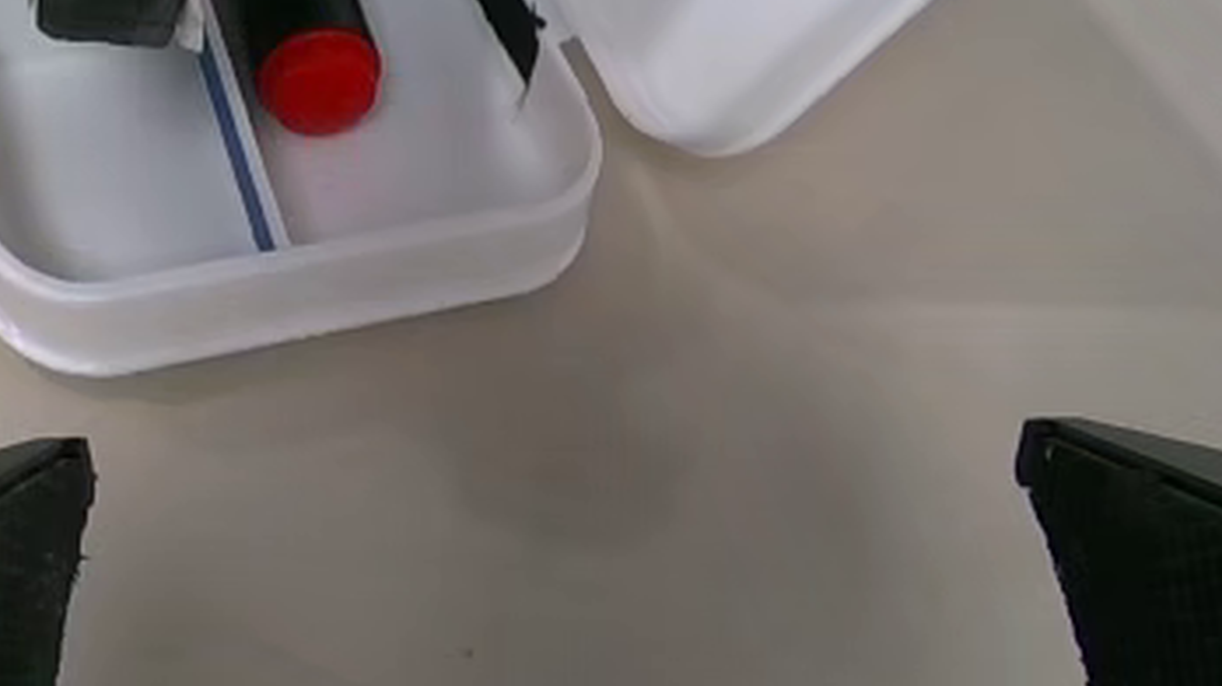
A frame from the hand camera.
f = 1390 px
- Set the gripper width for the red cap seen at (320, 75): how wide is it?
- The red cap seen at (320, 75): about 1.8 cm.
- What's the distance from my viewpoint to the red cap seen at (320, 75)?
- Somewhere near 20.0 cm.
